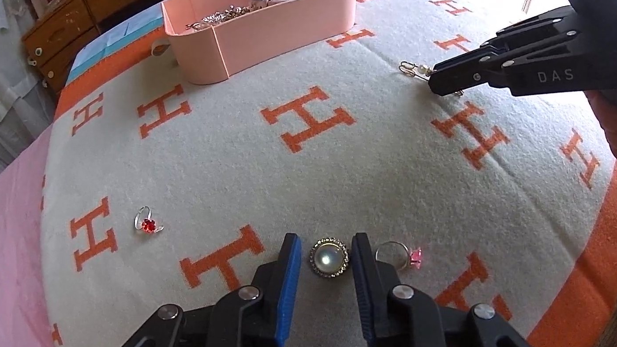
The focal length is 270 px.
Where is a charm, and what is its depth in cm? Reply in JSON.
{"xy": [411, 69], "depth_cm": 20.2}
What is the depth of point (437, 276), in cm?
12.0
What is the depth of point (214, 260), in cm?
12.6
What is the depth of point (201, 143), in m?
0.167
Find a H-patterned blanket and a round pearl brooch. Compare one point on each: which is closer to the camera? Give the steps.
H-patterned blanket: pixel (378, 164), depth ≈ 15.6 cm
Round pearl brooch: pixel (328, 258), depth ≈ 12.5 cm
Compare the depths: 12.5 < 15.6
Answer: round pearl brooch
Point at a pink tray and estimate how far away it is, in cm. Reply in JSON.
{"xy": [290, 13], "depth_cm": 19.0}
